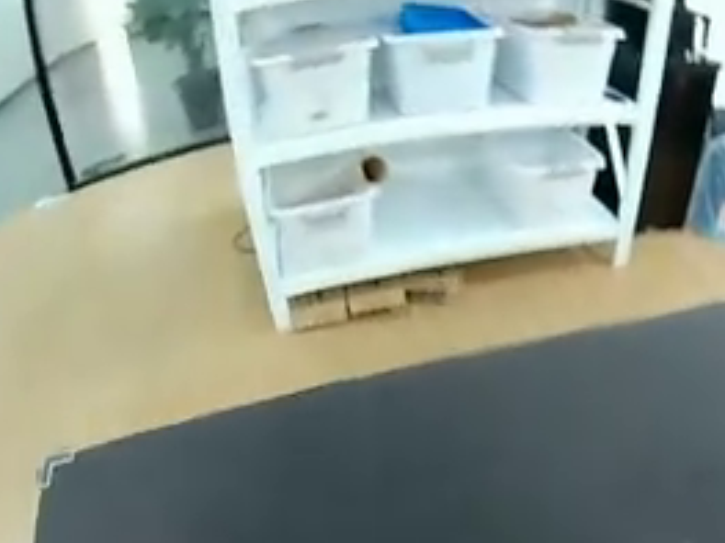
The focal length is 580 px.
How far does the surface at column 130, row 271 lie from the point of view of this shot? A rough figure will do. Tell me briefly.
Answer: Estimated at 2.2 meters.
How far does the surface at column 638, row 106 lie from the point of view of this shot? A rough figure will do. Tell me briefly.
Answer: Estimated at 1.5 meters.
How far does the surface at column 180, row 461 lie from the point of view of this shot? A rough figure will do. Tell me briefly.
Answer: Estimated at 0.4 meters.
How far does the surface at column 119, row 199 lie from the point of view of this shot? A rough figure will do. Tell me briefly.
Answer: Estimated at 2.8 meters.
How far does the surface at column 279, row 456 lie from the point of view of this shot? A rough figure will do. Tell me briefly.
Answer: Estimated at 0.4 meters.
